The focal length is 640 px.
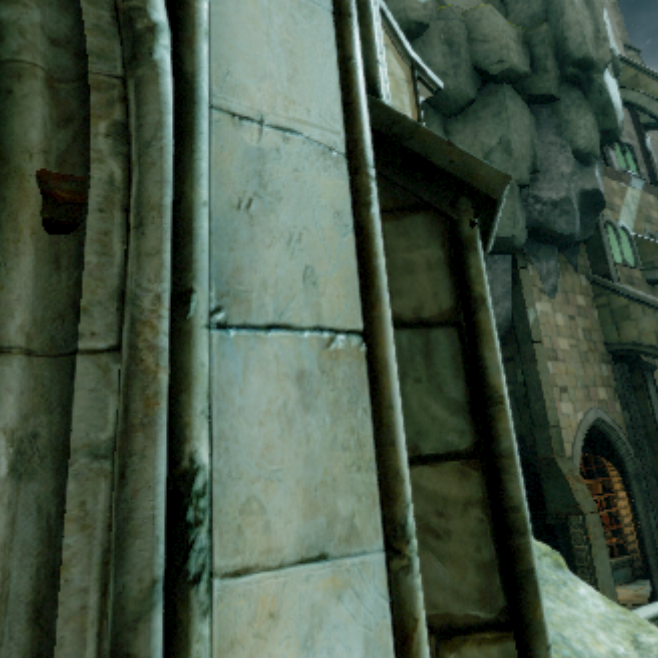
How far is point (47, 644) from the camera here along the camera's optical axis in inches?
47.2

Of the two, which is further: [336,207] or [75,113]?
[336,207]

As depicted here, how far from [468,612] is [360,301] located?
44.7 inches

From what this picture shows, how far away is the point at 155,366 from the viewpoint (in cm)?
129

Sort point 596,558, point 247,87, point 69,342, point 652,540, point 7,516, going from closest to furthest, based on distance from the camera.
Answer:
point 7,516 < point 69,342 < point 247,87 < point 596,558 < point 652,540

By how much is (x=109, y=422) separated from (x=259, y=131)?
2.49ft

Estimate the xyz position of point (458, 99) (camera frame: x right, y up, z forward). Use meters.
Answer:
(4.26, 7.55, 19.85)

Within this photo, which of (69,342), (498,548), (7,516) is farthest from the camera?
(498,548)

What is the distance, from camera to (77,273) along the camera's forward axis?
1328mm

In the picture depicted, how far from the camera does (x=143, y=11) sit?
1.43 meters

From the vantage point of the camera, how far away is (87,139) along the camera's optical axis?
1380 millimetres

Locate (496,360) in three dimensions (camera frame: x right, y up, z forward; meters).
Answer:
(0.59, -0.09, 2.29)

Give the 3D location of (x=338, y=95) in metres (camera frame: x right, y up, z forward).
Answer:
(0.03, 0.68, 1.76)

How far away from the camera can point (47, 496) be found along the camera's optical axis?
1255 millimetres

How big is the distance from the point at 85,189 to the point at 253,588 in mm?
862

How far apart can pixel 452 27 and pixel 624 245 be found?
12167 millimetres

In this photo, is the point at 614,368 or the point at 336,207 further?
the point at 614,368

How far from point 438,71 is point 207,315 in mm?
20395

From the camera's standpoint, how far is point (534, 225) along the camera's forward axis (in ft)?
66.4

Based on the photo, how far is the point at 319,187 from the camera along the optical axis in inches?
64.7

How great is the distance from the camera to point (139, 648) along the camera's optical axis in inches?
46.9

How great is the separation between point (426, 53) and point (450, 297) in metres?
19.6

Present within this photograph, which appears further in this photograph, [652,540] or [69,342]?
[652,540]
